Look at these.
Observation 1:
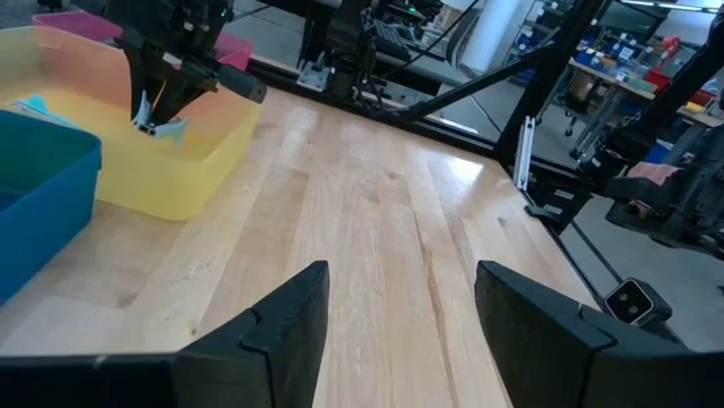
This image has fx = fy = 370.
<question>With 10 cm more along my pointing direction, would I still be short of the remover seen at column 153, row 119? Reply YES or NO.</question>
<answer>YES</answer>
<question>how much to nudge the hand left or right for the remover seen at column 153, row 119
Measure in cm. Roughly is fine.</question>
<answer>22 to the left</answer>
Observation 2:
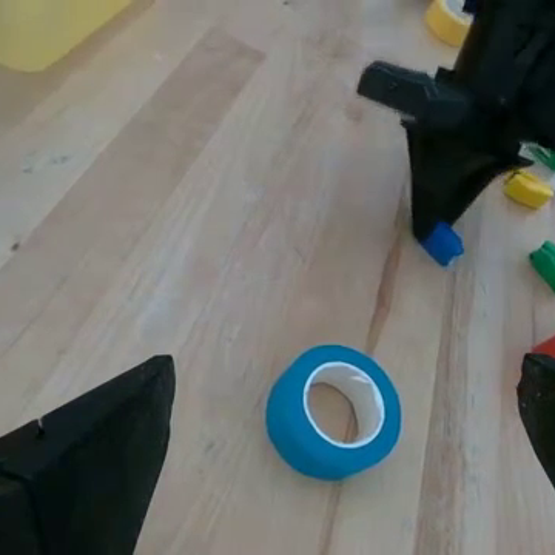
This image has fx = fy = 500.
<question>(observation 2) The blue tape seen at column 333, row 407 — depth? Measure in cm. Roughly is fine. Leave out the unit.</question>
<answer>26</answer>
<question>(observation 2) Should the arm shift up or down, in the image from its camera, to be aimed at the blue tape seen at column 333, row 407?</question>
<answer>down</answer>
